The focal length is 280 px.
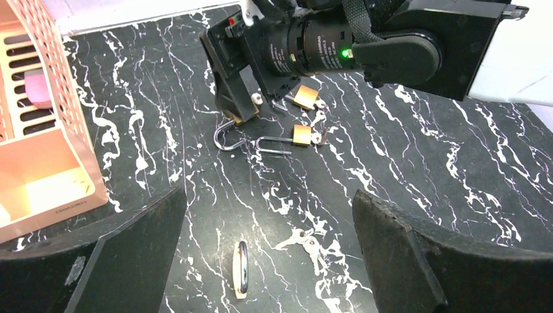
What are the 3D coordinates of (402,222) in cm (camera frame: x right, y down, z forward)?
(4.4, 2.1, 9.4)

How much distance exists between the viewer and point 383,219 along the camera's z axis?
0.353 ft

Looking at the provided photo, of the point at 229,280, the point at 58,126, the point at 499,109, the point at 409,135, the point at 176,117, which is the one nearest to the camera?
the point at 58,126

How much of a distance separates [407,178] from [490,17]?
0.313m

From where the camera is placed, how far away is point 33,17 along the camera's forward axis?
1.133 ft

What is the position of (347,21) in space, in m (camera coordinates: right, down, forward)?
(0.059, -0.105, 0.214)

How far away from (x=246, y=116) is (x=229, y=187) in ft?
0.363

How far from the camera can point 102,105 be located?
401 millimetres

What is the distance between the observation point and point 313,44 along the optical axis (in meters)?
0.239

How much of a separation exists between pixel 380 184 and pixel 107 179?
0.377 m

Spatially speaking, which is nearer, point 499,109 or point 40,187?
point 40,187

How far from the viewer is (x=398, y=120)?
0.473 metres

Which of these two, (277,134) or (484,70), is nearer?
(484,70)

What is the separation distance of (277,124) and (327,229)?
17.2 cm

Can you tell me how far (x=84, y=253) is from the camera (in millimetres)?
70

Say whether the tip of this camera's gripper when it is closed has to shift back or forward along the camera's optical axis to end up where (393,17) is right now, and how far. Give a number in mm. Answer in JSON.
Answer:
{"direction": "forward", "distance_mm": 29}

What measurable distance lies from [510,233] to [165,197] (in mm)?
509

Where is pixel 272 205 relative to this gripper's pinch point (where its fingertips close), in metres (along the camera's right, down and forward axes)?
(0.004, 0.044, 0.231)

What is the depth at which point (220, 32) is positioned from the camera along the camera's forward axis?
10.58 inches

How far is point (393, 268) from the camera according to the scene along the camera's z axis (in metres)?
0.099

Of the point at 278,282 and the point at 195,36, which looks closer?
the point at 278,282

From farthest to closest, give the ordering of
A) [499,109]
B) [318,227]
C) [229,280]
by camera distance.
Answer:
[499,109], [318,227], [229,280]

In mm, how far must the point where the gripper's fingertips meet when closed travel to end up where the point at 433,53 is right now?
131

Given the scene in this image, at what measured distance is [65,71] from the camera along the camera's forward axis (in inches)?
15.71

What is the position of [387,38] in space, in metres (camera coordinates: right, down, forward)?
(0.076, -0.079, 0.183)

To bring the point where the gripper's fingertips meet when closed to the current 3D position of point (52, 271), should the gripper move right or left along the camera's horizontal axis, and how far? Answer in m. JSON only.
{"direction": "left", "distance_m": 0.045}

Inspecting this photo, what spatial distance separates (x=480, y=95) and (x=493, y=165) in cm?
37.2
